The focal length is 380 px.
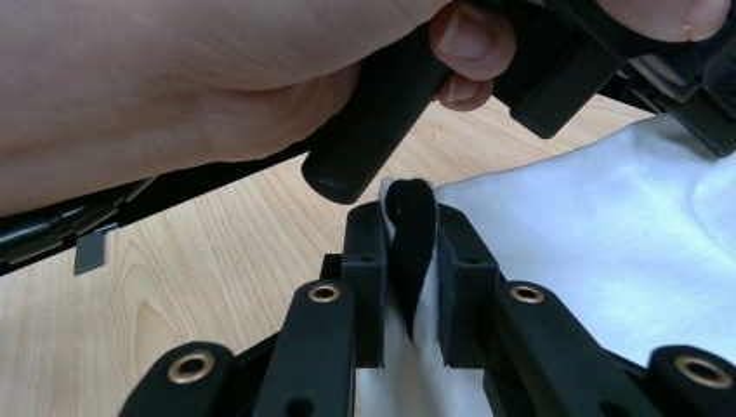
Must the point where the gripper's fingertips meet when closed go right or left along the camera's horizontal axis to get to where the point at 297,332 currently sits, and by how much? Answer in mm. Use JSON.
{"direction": "left", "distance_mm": 23}

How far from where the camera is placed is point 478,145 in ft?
1.201

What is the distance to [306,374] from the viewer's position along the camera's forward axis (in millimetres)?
64

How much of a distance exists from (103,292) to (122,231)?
0.065m

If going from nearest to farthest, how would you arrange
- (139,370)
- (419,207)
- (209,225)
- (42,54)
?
1. (42,54)
2. (419,207)
3. (139,370)
4. (209,225)

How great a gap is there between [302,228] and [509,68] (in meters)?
0.232

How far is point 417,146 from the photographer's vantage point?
37.4cm

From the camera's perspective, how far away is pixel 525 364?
0.233ft

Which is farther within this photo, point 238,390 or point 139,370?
point 139,370

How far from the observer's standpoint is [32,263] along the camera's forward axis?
0.304 meters

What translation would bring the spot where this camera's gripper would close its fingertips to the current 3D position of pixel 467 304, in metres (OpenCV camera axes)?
(0.016, 0.018, -0.018)

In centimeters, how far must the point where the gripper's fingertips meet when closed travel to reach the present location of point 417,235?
0.7

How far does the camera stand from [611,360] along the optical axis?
0.217 ft

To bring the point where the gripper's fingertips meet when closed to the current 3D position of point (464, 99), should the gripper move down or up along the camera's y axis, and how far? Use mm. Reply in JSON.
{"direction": "up", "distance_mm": 33}

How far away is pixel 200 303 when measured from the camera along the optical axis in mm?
257

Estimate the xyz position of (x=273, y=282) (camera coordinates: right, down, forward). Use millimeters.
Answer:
(-66, 52, 264)

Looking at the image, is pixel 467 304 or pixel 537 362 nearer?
pixel 537 362

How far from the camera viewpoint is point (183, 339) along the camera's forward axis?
237 millimetres

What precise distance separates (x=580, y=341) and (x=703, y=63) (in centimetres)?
5.6

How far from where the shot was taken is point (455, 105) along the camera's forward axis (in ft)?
0.310

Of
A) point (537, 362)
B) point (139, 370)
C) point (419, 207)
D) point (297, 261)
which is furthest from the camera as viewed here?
point (297, 261)

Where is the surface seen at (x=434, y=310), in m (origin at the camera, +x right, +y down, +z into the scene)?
(0.019, 0.029, 0.107)

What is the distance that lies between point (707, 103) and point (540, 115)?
4.3cm

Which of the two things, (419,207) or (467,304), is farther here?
(419,207)

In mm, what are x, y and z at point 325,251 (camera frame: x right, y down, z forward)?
(-31, 32, 282)

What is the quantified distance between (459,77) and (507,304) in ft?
0.175

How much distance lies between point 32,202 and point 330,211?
0.838 ft
